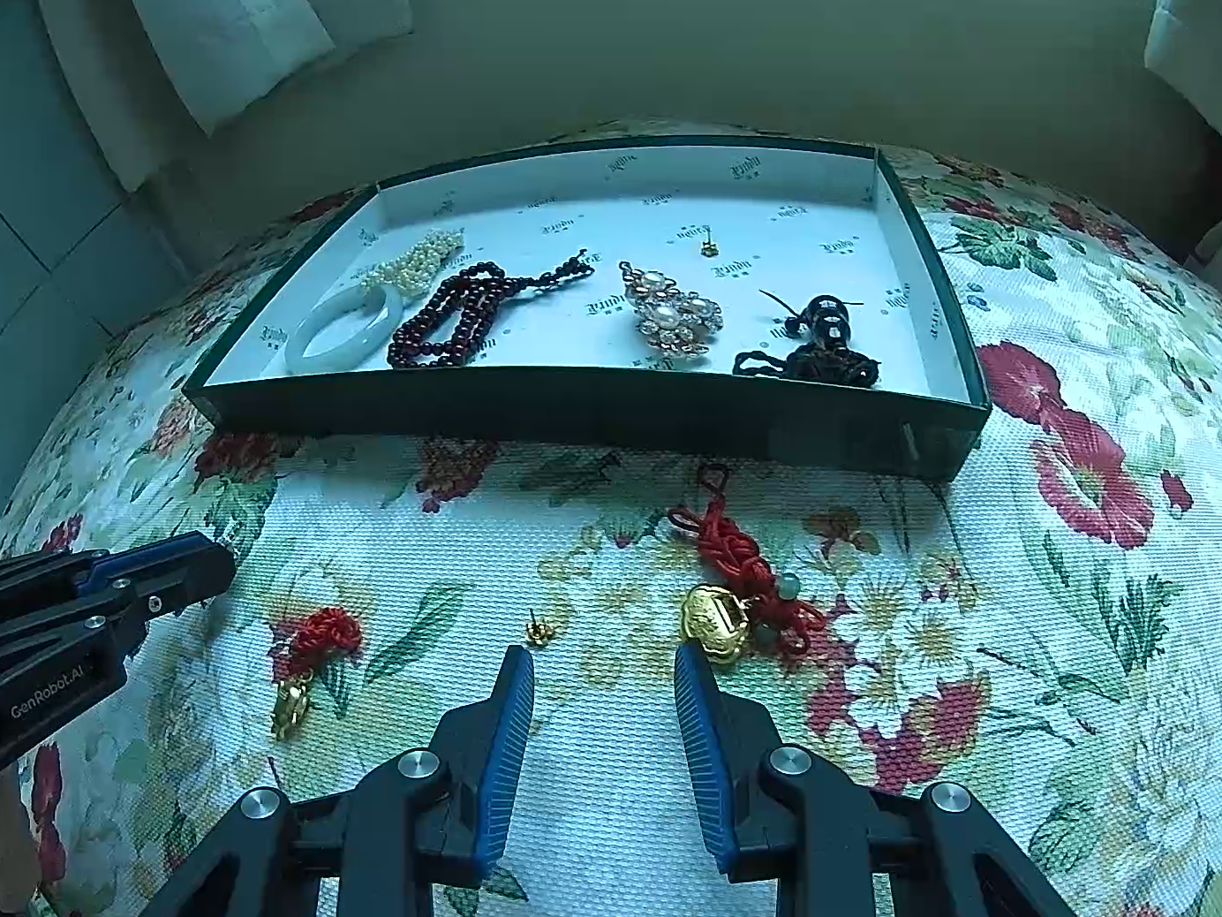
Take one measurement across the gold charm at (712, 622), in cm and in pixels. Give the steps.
Actual span: about 1.8 cm
Opposite edges: (681, 612), (747, 634)
Span in the image = sqrt((747 - 681)^2 + (634 - 612)^2) = 70 px
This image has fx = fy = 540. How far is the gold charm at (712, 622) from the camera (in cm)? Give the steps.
Depth = focal length * actual span / span in the image = 540 * 1.8 / 70 = 13.9 cm
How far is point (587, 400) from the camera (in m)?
0.156
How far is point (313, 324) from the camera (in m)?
0.254
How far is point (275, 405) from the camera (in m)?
0.195
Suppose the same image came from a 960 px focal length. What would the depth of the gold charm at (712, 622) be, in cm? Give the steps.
Depth = focal length * actual span / span in the image = 960 * 1.8 / 70 = 24.7 cm
